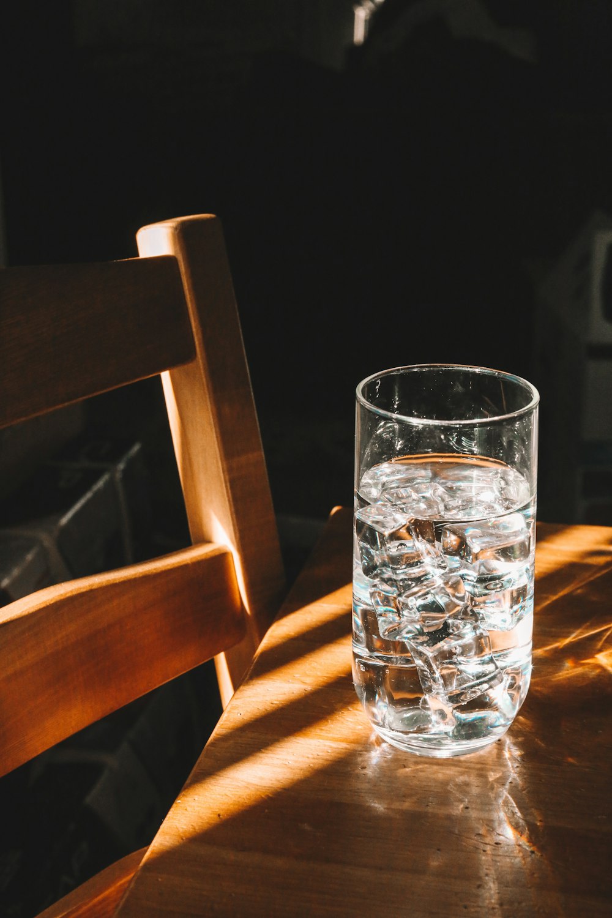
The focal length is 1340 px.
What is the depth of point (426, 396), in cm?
55.2
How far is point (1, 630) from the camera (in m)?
0.552
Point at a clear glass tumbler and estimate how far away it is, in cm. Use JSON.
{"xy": [444, 554], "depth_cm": 50.4}
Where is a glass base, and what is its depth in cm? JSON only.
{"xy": [437, 743], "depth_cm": 51.5}
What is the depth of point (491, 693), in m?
0.515
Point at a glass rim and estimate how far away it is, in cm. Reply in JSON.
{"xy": [448, 420], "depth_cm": 51.9}
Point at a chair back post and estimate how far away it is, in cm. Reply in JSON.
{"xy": [221, 431], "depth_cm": 64.8}
